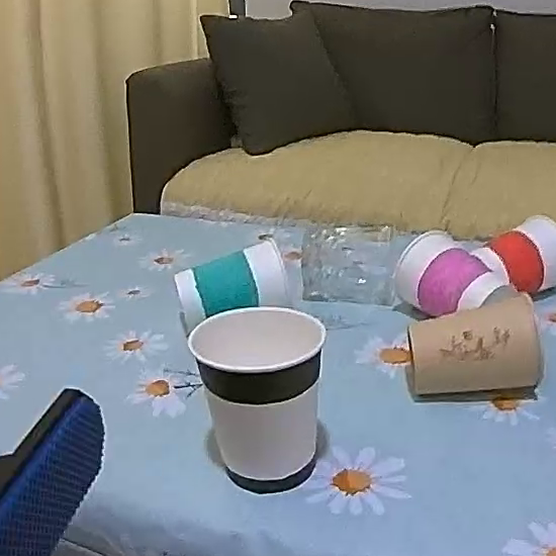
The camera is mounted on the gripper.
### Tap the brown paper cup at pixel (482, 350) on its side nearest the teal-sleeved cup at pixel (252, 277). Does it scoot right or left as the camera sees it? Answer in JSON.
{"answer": "right"}

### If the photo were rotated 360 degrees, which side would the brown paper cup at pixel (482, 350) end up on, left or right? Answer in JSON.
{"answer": "right"}

